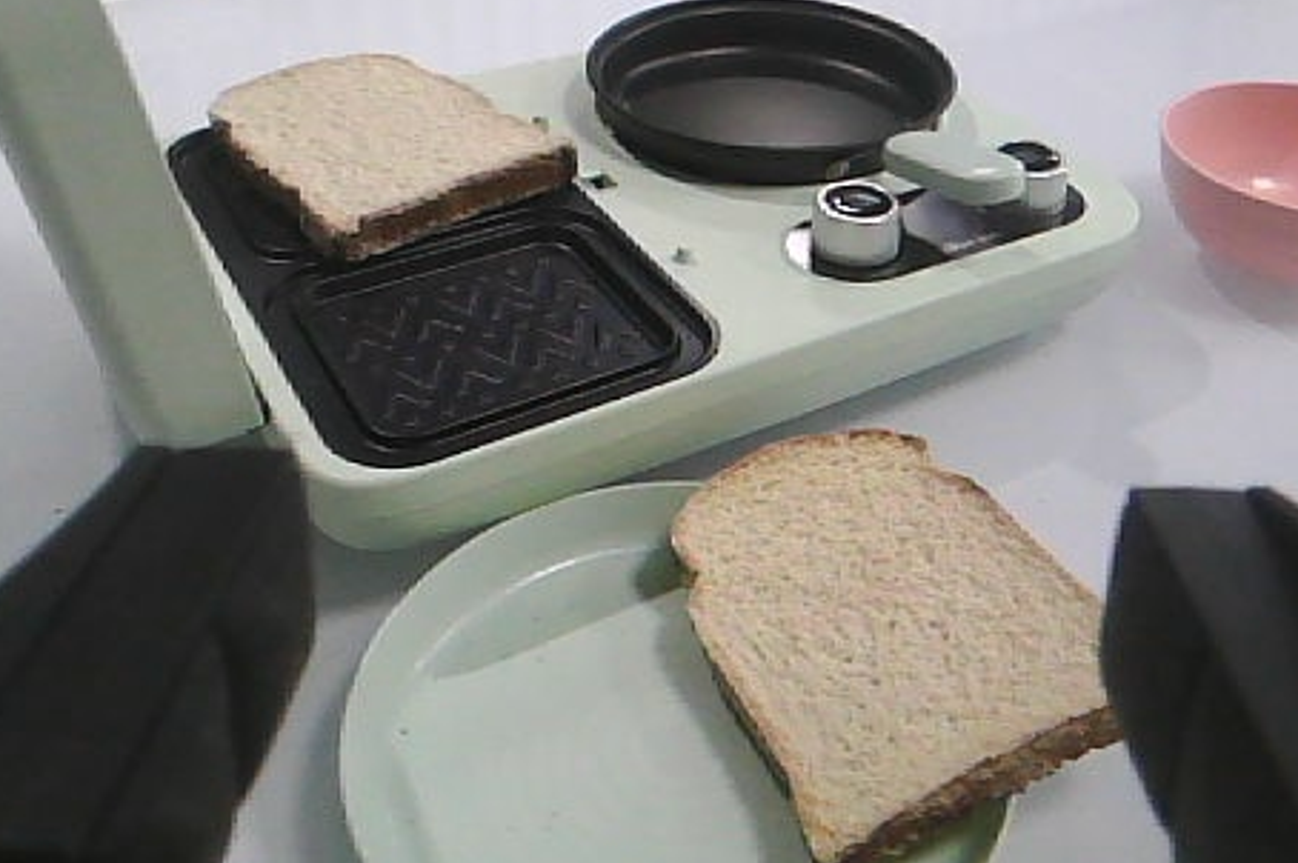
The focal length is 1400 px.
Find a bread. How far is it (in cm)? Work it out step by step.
Pixel: (899, 641)
Edges: (732, 699), (1038, 544)
Apparent size = √((1038 − 732)² + (699 − 544)²) = 343 px
Actual size ≈ 10.5 cm
Distance = focal length × actual size ÷ apparent size = 1400 × 10.5 ÷ 343 = 42.9 cm
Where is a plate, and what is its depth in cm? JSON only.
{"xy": [570, 818], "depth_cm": 37.8}
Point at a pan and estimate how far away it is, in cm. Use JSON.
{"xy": [727, 90], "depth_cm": 65.6}
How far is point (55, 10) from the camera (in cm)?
30.1
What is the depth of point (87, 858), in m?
0.07
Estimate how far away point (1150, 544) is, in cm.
9.9
